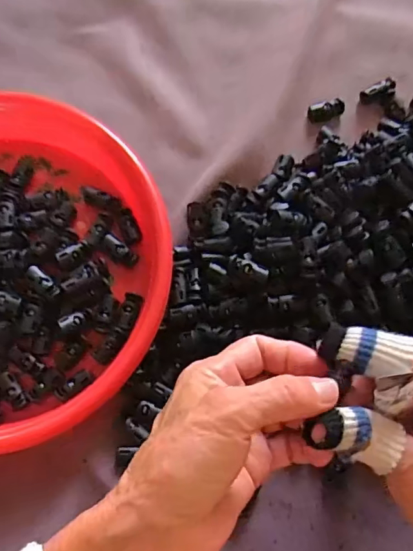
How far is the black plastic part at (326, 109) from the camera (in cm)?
38.0
